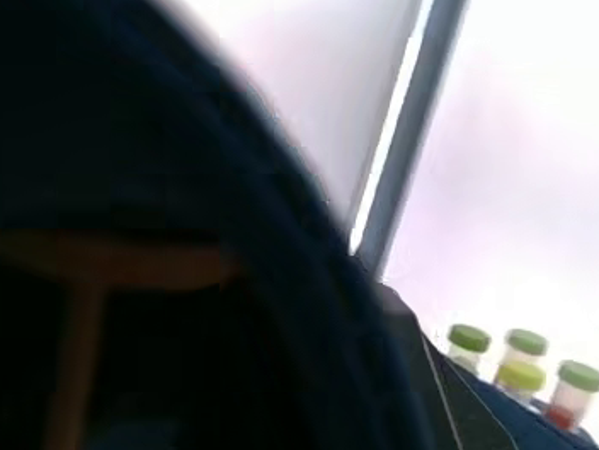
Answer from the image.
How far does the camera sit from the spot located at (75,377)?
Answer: 9.7 cm
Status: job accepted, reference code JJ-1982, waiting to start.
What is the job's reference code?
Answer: The reference code is JJ-1982.
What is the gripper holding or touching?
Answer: I can't tell, because the dark, blurry shape up close hides any contact.
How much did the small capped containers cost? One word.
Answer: Unknown
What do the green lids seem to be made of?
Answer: Probably plastic
